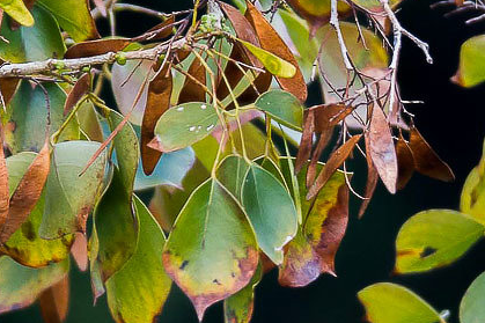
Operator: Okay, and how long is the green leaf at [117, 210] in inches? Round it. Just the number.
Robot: 2
